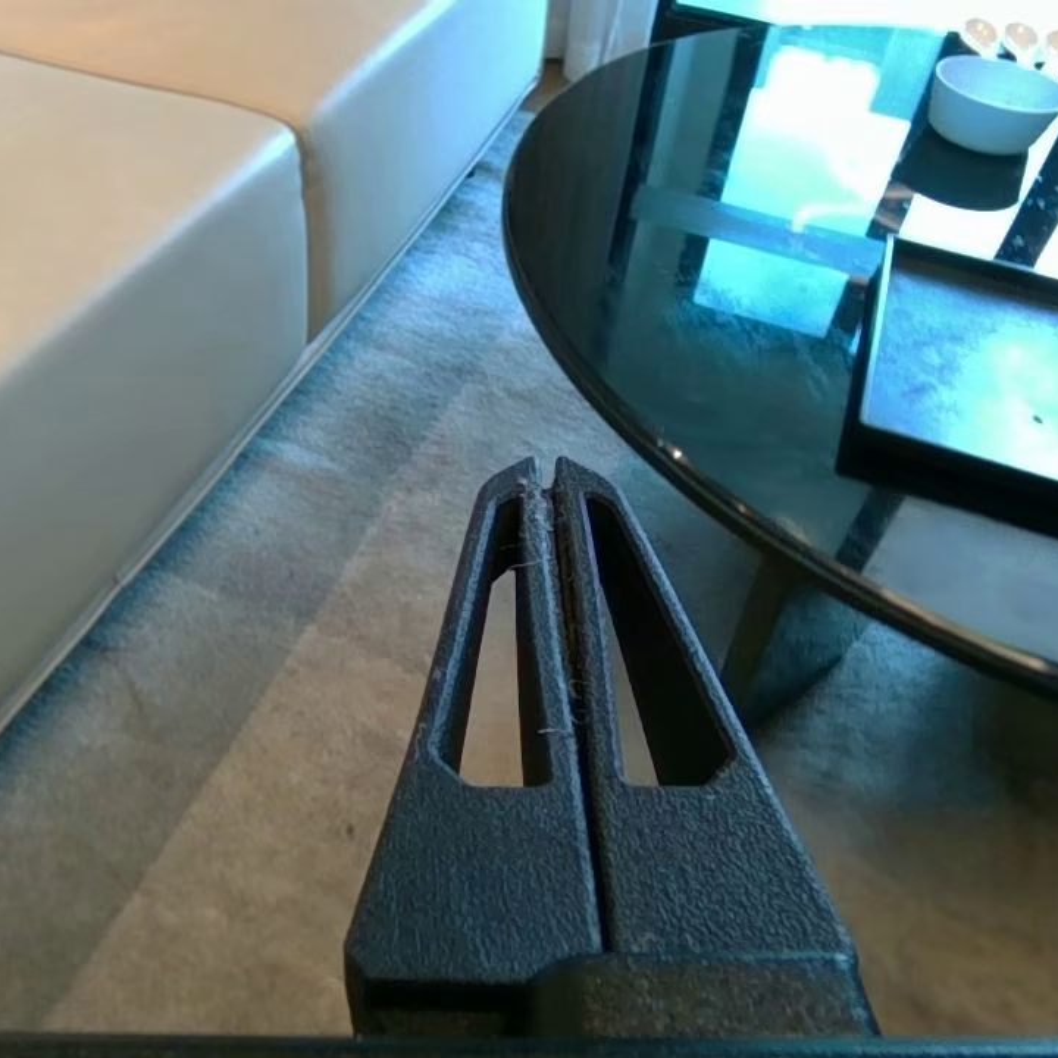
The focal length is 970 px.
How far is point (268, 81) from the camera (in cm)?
95.4
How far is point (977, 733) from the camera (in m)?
0.963
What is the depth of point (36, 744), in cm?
90.3
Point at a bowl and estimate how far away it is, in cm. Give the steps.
Pixel: (997, 100)
Opposite edges: (931, 91), (1050, 121)
Size in pixels = sqrt((1050 - 931)^2 + (121 - 91)^2) = 123 px
Actual size: about 10.5 cm
Depth = focal length * actual size / size in pixels = 970 * 10.5 / 123 = 82.8 cm
